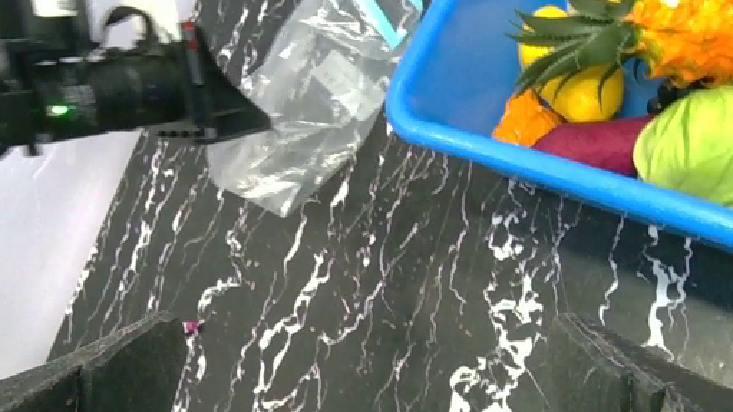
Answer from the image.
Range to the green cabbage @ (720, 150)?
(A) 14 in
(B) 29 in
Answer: (A)
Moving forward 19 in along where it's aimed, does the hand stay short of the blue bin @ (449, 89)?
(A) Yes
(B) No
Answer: (B)
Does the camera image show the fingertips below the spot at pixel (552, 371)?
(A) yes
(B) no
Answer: (B)
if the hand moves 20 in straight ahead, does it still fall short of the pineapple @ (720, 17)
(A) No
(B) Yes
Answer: (A)
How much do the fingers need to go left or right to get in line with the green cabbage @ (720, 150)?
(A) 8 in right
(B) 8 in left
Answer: (A)
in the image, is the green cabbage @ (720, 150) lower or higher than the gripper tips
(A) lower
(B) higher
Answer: (B)
